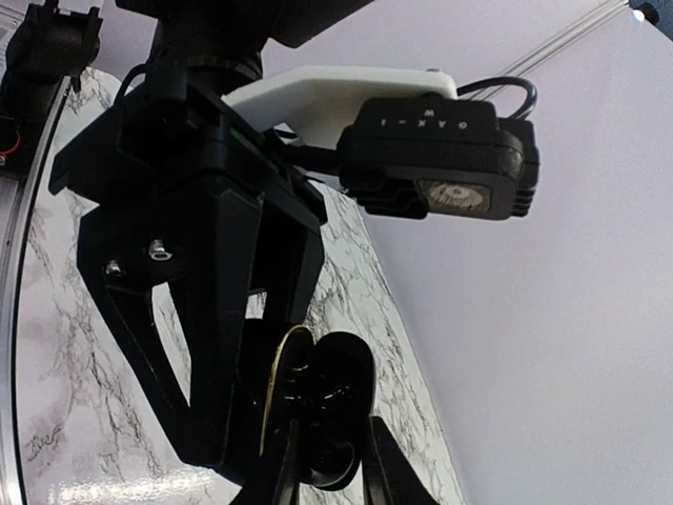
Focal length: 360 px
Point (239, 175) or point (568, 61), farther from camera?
point (568, 61)
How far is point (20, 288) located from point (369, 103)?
about 0.317 m
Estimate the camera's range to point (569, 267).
about 0.608 m
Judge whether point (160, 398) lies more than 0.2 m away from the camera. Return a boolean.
false
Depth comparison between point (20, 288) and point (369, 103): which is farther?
point (20, 288)
